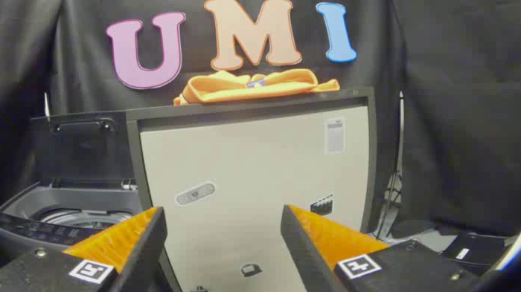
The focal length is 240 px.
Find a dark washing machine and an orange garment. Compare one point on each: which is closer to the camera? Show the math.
Dark washing machine: at (81, 198), depth ≈ 52.2 cm
Orange garment: at (219, 87), depth ≈ 33.2 cm
Depths: 33.2 < 52.2
Answer: orange garment
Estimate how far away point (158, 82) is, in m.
0.811
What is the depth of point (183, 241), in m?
0.316
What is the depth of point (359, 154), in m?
0.357
